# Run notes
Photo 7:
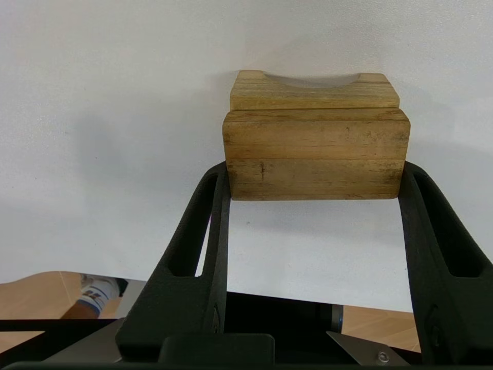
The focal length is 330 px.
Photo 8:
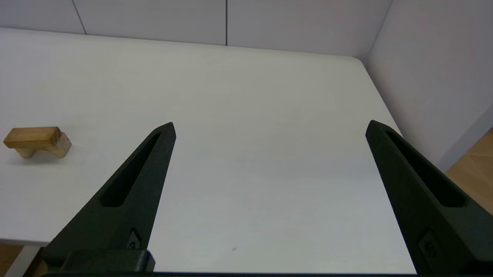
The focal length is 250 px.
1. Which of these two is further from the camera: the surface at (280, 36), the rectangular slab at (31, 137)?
the surface at (280, 36)
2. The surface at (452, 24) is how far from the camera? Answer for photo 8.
approx. 374 mm
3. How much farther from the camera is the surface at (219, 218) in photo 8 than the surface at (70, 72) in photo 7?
180 mm
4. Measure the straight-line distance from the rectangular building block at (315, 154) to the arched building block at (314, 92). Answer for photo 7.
approx. 24 mm
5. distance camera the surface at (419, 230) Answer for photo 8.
approx. 82 mm
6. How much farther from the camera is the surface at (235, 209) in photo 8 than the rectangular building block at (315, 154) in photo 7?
213 mm
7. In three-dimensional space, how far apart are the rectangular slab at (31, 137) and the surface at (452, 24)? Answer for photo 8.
approx. 653 mm
